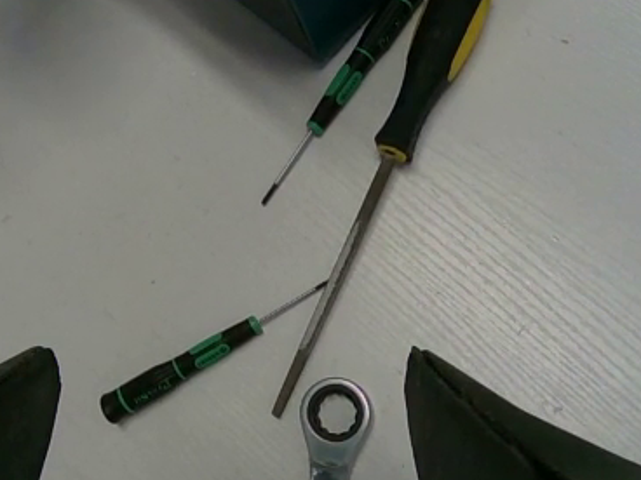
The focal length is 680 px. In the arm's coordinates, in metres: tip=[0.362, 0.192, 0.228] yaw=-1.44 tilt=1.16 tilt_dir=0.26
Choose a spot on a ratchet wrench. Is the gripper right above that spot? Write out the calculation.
Ratchet wrench: pixel (335, 449)
Spot straight below the gripper: (368, 422)
Error right in the picture ≈ -0.018 m
Error up in the picture ≈ -0.013 m
Picture right, in the arm's axes = (cos(yaw), sin(yaw)) = (cos(-1.44), sin(-1.44)) = (0.130, -0.991)
Picture up, in the arm's axes = (-sin(yaw), cos(yaw)) = (0.991, 0.130)
Move = error right * picture right + error up * picture up = -0.018 * (0.130, -0.991) + (-0.013) * (0.991, 0.130) = (-0.015, 0.016) m
Goal = tip + move = (0.362, 0.192) + (-0.015, 0.016) = (0.347, 0.208) m
Distance to move = sqrt((-0.015)^2 + 0.016^2) = 0.022 m
Lined up (within 0.02 m)? 0.022 >= 0.02, so no
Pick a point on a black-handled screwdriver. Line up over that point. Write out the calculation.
Black-handled screwdriver: pixel (401, 2)
Spot straight below the gripper: (368, 422)
Error right in the picture ≈ 0.028 m
Error up in the picture ≈ 0.225 m
Picture right, in the arm's axes = (cos(yaw), sin(yaw)) = (cos(-1.44), sin(-1.44)) = (0.130, -0.991)
Picture up, in the arm's axes = (-sin(yaw), cos(yaw)) = (0.991, 0.130)
Move = error right * picture right + error up * picture up = 0.028 * (0.130, -0.991) + 0.225 * (0.991, 0.130) = (0.227, 0.002) m
Goal = tip + move = (0.362, 0.192) + (0.227, 0.002) = (0.589, 0.194) m
Distance to move = sqrt(0.227^2 + 0.002^2) = 0.227 m
Lined up already (within 0.02 m)? 0.227 >= 0.02, so no
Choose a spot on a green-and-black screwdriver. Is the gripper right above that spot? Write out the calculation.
Green-and-black screwdriver: pixel (161, 380)
Spot straight below the gripper: (368, 422)
Error right in the picture ≈ -0.112 m
Error up in the picture ≈ 0.025 m
Picture right, in the arm's axes = (cos(yaw), sin(yaw)) = (cos(-1.44), sin(-1.44)) = (0.130, -0.991)
Picture up, in the arm's axes = (-sin(yaw), cos(yaw)) = (0.991, 0.130)
Move = error right * picture right + error up * picture up = -0.112 * (0.130, -0.991) + 0.025 * (0.991, 0.130) = (0.010, 0.114) m
Goal = tip + move = (0.362, 0.192) + (0.010, 0.114) = (0.372, 0.306) m
Distance to move = sqrt(0.010^2 + 0.114^2) = 0.114 m
Lined up (within 0.02 m)? 0.114 >= 0.02, so no
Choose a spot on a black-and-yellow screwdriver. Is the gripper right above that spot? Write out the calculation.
Black-and-yellow screwdriver: pixel (455, 14)
Spot straight below the gripper: (368, 422)
Error right in the picture ≈ 0.056 m
Error up in the picture ≈ 0.202 m
Picture right, in the arm's axes = (cos(yaw), sin(yaw)) = (cos(-1.44), sin(-1.44)) = (0.130, -0.991)
Picture up, in the arm's axes = (-sin(yaw), cos(yaw)) = (0.991, 0.130)
Move = error right * picture right + error up * picture up = 0.056 * (0.130, -0.991) + 0.202 * (0.991, 0.130) = (0.207, -0.029) m
Goal = tip + move = (0.362, 0.192) + (0.207, -0.029) = (0.569, 0.163) m
Distance to move = sqrt(0.207^2 + (-0.029)^2) = 0.209 m
Lined up (within 0.02 m)? 0.209 >= 0.02, so no
